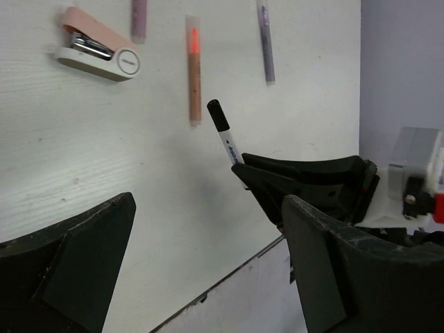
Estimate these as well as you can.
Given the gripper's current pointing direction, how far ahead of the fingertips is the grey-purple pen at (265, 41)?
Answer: 304 mm
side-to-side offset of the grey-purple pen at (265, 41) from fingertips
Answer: 73 mm to the right
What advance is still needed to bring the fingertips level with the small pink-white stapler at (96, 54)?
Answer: 132 mm
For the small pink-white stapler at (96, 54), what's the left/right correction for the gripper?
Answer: 95 mm to the left
